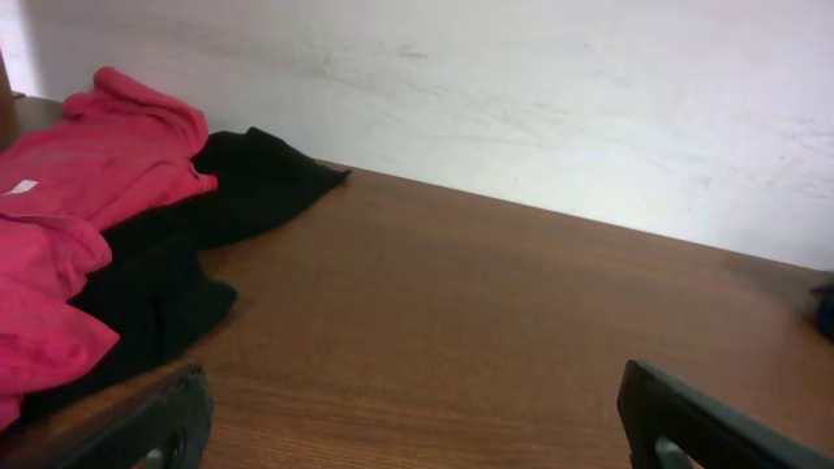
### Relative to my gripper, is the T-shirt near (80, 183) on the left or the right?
The T-shirt near (80, 183)? left.

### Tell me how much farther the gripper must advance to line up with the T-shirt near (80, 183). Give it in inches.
About 11.0 in.

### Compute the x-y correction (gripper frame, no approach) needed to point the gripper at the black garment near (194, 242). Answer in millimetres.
Move the gripper 194 mm to the left and 95 mm down.

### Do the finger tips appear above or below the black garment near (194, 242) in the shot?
The finger tips appear below the black garment near (194, 242) in the shot.

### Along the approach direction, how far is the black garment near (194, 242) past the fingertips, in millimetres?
254 mm or so.

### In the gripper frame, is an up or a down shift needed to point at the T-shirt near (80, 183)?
To aim directly at the T-shirt near (80, 183), the end effector must shift, in its own frame, down.

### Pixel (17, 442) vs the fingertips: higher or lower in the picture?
In the picture, pixel (17, 442) appears lower than the fingertips.

